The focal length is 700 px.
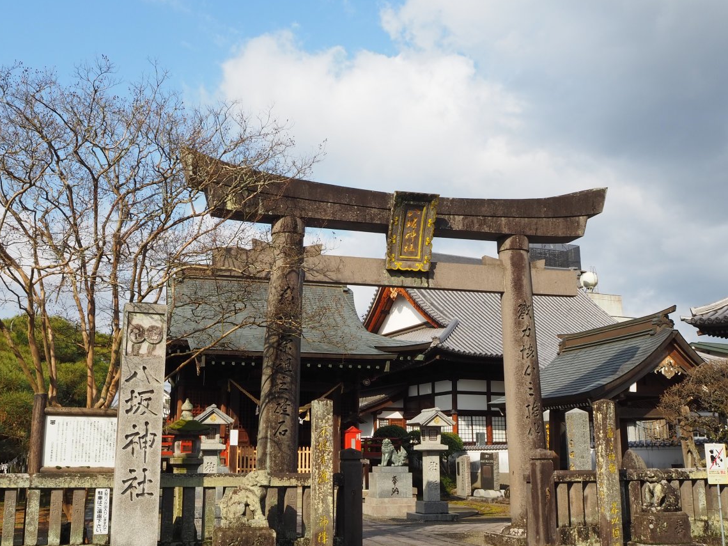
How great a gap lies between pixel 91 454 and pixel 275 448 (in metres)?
2.98

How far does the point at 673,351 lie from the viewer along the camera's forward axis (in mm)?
18620

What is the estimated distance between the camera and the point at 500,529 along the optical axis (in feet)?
43.7

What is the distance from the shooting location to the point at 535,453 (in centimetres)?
1031

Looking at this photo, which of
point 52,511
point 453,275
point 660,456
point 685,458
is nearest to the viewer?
point 52,511

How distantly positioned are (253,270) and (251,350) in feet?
24.7

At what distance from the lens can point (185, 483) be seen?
822 cm

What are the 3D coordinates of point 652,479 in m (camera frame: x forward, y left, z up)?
(10.47, -4.27, -3.05)

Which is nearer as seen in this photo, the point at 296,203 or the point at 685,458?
the point at 296,203

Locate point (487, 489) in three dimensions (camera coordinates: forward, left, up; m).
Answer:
(22.24, -3.92, -6.86)

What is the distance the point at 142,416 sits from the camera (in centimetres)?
761

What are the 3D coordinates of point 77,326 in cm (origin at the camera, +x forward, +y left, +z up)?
(1385, 576, -107)

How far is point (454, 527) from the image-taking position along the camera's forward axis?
15123 millimetres

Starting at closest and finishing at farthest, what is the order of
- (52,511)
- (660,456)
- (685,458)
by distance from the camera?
(52,511) < (685,458) < (660,456)

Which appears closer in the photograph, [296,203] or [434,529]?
[296,203]

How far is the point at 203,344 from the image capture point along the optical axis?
1803 centimetres

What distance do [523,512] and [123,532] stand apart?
6.69 m

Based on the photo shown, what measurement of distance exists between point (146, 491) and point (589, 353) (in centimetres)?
1726

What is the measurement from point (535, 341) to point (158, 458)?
282 inches

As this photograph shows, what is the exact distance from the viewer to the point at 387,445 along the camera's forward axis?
62.7 ft

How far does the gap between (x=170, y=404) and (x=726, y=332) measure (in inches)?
661

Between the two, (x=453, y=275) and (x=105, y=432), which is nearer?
(x=105, y=432)

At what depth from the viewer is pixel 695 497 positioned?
11.2 m
